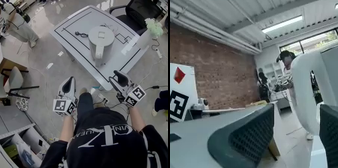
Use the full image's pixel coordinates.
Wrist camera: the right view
Question: Estimate depth: the point at (256, 55). Answer in a sentence.
Answer: I'd say 4.81 metres.

Question: How far does the camera sit from the point at (264, 23)? Tell me briefly.
Answer: Maybe 3.20 metres.

Question: Length of the straight line joining the point at (219, 27) and the point at (256, 55)? Tell me briefly.
Answer: About 2.11 metres.

Question: Which is closer: the point at (230, 88), the point at (210, 32)? Answer in a sentence.
Answer: Pretty sure it's the point at (210, 32).

